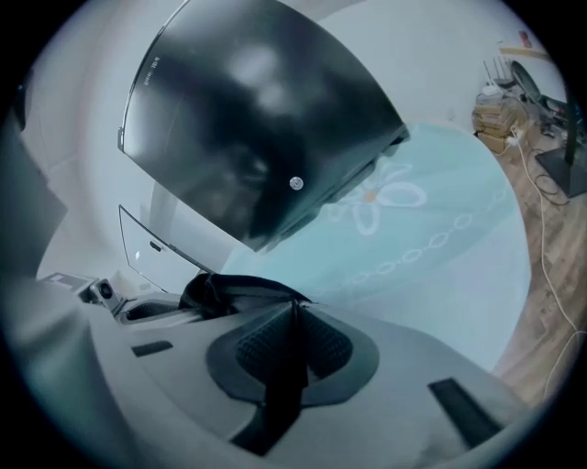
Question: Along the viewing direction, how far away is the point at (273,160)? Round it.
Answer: Roughly 20 centimeters.

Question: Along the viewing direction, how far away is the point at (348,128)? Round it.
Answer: Roughly 17 centimeters.

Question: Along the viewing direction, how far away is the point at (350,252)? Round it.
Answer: Roughly 16 centimeters.

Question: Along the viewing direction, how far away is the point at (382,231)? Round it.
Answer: Roughly 14 centimeters.

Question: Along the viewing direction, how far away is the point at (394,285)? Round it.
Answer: Roughly 10 centimeters.

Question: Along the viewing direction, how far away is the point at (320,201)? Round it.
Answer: Roughly 24 centimeters.

